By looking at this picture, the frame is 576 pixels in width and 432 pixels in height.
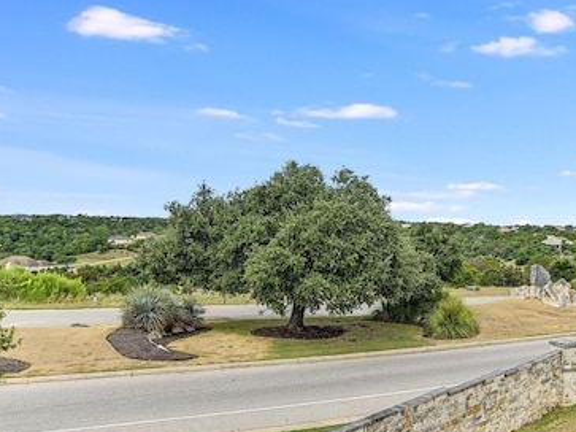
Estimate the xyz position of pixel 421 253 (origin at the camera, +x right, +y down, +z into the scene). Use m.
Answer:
(6.16, 1.74, 26.34)

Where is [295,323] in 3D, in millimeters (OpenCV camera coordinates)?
(348, 4212, 22770)

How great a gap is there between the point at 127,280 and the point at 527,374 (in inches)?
1370

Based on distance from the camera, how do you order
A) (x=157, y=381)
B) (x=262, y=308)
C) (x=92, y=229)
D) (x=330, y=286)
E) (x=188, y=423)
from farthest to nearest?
(x=92, y=229), (x=262, y=308), (x=330, y=286), (x=157, y=381), (x=188, y=423)

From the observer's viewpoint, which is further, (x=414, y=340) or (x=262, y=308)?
(x=262, y=308)

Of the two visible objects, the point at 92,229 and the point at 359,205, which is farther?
the point at 92,229

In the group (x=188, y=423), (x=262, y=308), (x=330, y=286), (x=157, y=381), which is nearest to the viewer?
(x=188, y=423)

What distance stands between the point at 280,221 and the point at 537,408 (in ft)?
40.9

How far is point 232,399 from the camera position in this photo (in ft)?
46.2

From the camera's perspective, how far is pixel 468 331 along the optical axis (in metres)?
22.5

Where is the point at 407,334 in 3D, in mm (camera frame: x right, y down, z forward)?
(4789, 4772, 22852)

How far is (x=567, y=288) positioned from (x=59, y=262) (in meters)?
46.4

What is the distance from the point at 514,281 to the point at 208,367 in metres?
40.2

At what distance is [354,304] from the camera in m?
19.7

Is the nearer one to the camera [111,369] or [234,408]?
[234,408]

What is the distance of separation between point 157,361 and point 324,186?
9497mm

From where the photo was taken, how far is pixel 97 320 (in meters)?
26.0

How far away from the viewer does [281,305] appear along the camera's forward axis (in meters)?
19.9

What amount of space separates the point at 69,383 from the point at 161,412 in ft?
12.9

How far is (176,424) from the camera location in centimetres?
1228

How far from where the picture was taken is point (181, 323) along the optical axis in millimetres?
22782

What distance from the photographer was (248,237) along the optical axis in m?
21.6

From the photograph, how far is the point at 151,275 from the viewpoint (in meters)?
24.3
